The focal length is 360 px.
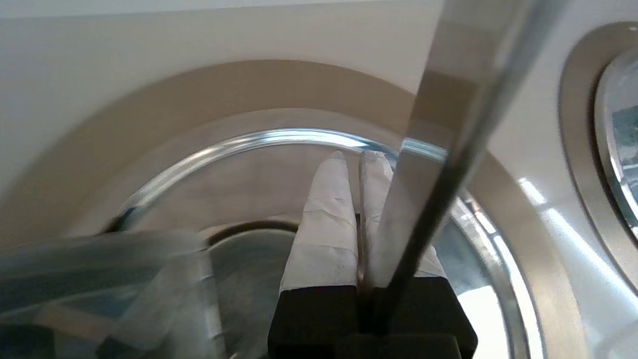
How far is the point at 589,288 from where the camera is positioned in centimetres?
22.4

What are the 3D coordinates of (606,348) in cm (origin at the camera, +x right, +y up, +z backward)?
(17.6, -10.4, -21.2)

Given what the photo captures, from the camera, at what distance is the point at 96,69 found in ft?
0.59

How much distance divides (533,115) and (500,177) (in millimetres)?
63

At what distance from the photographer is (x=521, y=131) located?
0.25 meters

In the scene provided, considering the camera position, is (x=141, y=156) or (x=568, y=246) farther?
(x=568, y=246)

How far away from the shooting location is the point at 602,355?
209 mm

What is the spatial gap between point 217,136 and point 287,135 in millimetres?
35

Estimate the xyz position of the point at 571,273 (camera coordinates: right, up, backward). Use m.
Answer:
(0.163, -0.061, -0.224)

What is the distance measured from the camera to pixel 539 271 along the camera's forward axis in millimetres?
215

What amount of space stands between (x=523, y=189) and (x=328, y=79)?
0.493 ft

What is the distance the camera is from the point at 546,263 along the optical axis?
0.718 ft

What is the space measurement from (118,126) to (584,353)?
0.29 meters

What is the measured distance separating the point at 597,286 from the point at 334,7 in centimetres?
25.1

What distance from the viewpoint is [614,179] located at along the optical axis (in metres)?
0.26

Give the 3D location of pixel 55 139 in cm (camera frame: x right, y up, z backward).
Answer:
(-12.1, 1.8, -16.2)

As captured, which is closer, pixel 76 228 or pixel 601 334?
pixel 76 228

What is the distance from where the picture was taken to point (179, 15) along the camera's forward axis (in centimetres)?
20.0

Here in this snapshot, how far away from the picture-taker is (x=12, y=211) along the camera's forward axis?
14.7cm

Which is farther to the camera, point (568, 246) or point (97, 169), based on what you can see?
point (568, 246)

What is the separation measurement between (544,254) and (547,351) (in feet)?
0.19
